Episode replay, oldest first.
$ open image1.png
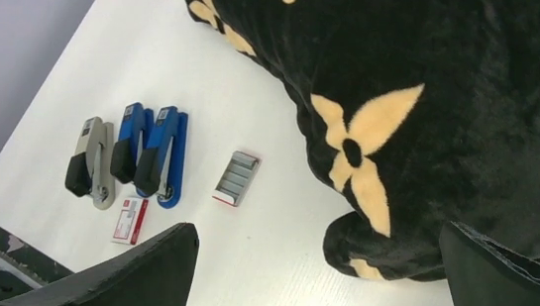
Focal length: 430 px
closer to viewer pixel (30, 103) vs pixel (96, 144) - pixel (96, 144)
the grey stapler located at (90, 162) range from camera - 672 millimetres
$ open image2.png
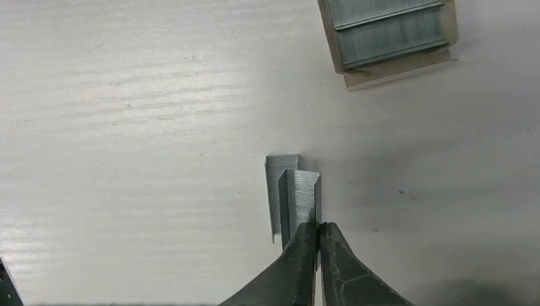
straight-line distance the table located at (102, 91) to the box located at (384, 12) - 103 millimetres
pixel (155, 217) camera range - 182 millimetres
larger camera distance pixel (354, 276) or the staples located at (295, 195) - the staples located at (295, 195)
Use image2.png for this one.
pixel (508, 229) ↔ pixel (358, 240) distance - 66 millimetres
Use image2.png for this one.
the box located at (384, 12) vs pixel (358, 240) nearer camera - the box located at (384, 12)
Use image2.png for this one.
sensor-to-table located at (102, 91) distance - 163 millimetres
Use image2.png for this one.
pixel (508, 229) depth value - 173 millimetres
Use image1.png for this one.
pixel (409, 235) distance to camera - 344 millimetres
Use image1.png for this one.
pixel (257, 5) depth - 499 millimetres
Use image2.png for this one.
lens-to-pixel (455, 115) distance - 156 millimetres
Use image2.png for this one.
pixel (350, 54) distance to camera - 145 millimetres
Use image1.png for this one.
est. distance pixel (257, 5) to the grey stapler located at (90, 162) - 355 millimetres
